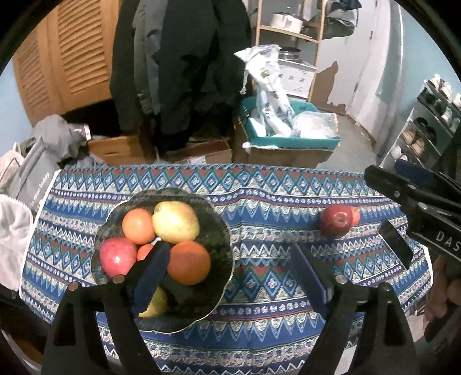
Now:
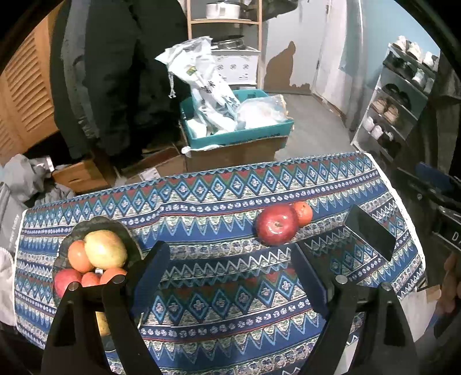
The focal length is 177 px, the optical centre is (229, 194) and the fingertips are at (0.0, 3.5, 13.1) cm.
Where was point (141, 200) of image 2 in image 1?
[214, 180]
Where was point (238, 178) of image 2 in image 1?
[304, 178]
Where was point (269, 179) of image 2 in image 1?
[327, 184]
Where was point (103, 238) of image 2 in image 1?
[181, 209]
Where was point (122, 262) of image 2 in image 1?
[194, 237]
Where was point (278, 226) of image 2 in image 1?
[340, 221]
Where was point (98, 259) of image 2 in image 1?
[170, 230]
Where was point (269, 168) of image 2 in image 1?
[327, 175]
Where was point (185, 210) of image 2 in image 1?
[263, 196]
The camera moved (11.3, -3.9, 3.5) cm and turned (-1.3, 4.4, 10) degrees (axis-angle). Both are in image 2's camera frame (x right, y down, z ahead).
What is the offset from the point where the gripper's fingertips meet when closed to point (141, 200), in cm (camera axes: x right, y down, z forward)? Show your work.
In image 1: (214, 180)
Lens distortion: too large to triangulate
Depth by eye ≈ 32.4 cm
Right of the camera ≈ -17.5 cm
Down from the camera ≈ 1.1 cm
Offset = (right, down, depth) - fingertips = (-17.5, 1.1, 32.4) - (0.0, 3.5, 13.1) = (-17.5, -2.4, 19.3) cm
Would closing now pinch that exact spot? no
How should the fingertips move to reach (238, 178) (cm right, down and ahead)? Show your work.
In image 1: (304, 178)
Lens distortion: too large to triangulate
Depth by eye ≈ 35.2 cm
Right of the camera ≈ 2.0 cm
Down from the camera ≈ -3.2 cm
Offset = (right, down, depth) - fingertips = (2.0, -3.2, 35.2) - (0.0, 3.5, 13.1) = (2.0, -6.7, 22.1) cm
Would closing now pinch that exact spot? no
